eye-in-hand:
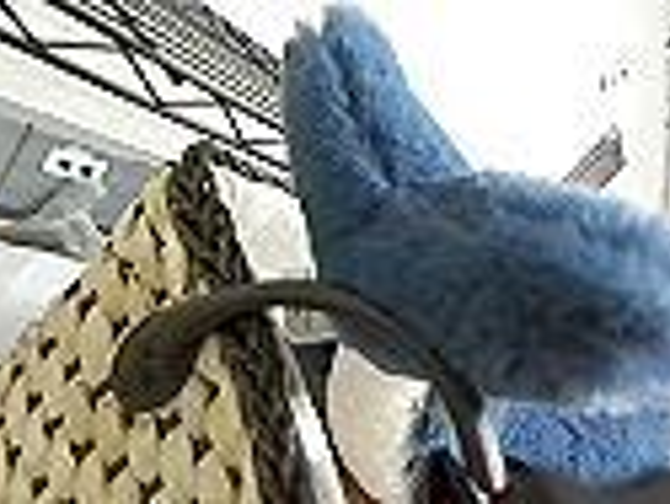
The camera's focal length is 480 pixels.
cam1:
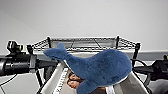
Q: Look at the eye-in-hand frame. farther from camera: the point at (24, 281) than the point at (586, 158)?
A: no
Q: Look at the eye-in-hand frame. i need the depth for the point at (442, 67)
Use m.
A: 0.96
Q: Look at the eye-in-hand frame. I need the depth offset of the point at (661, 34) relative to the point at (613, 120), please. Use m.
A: -0.22
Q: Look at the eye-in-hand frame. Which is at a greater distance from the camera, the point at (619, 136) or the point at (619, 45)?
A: point at (619, 136)
